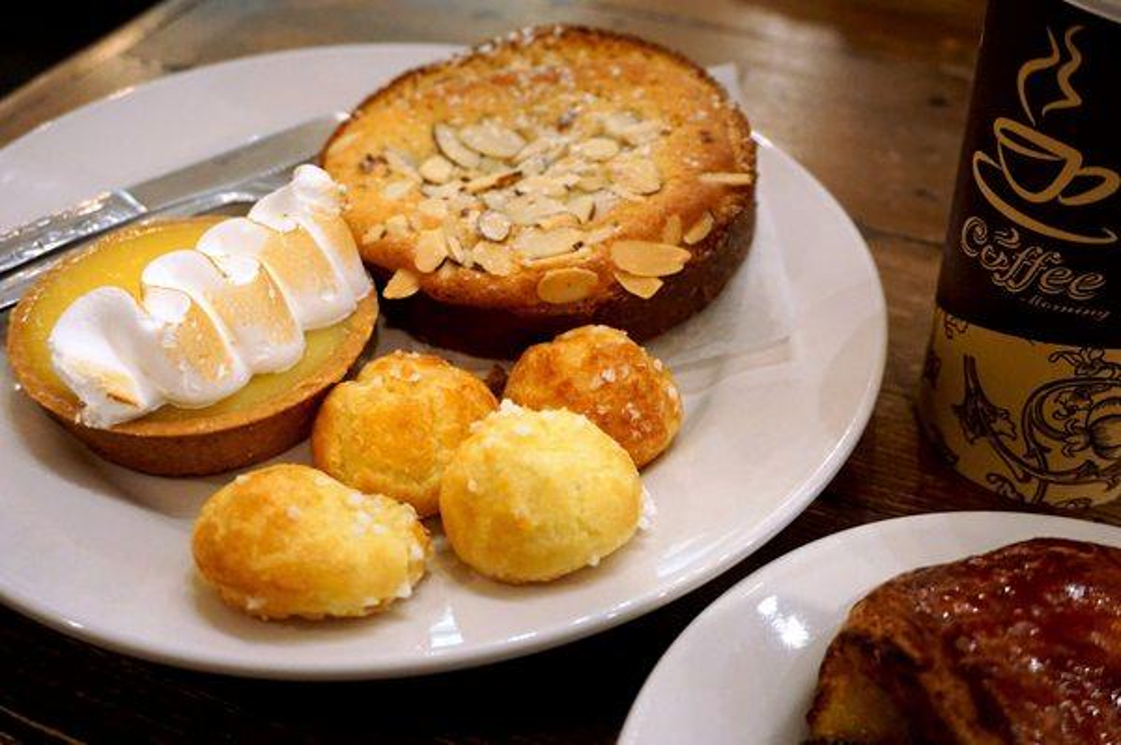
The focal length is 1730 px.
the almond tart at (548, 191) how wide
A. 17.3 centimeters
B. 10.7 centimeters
B.
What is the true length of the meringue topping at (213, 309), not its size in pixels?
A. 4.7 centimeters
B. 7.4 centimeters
B.
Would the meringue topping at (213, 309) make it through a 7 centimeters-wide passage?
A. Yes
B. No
A.
